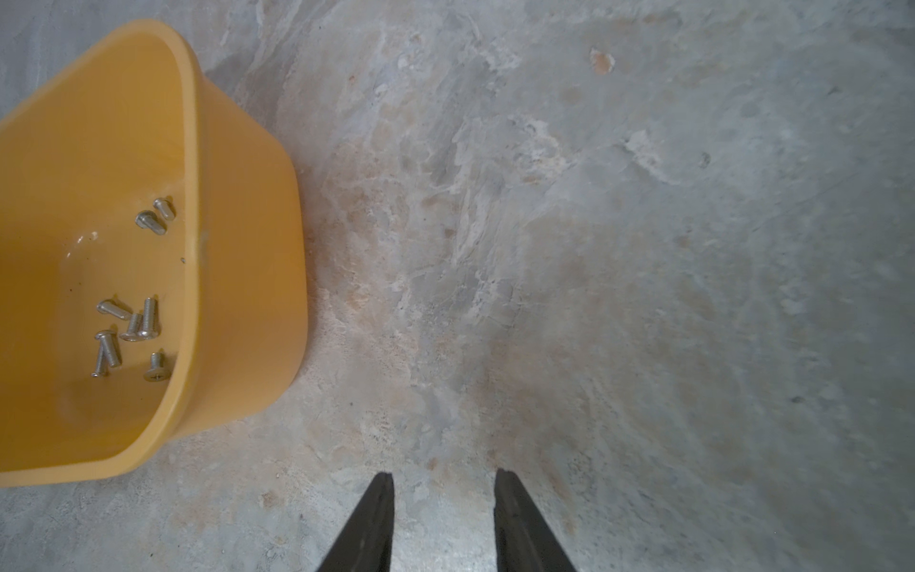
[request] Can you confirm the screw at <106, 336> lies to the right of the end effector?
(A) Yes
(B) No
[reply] B
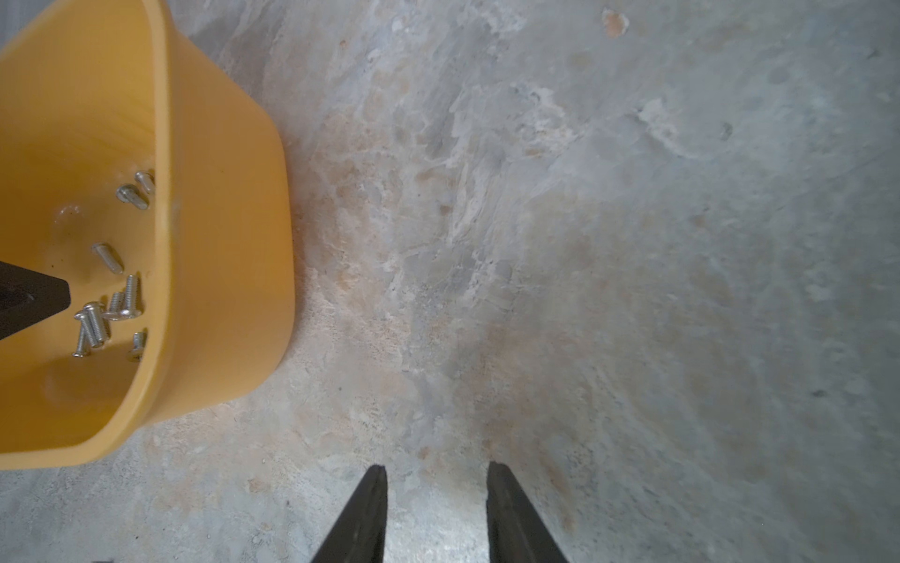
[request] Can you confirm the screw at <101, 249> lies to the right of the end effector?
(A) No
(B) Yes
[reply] A
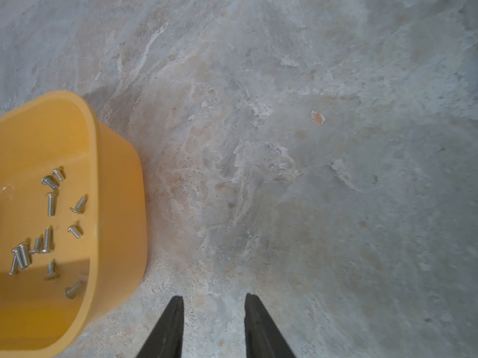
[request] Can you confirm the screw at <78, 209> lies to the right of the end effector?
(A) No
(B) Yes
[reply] A
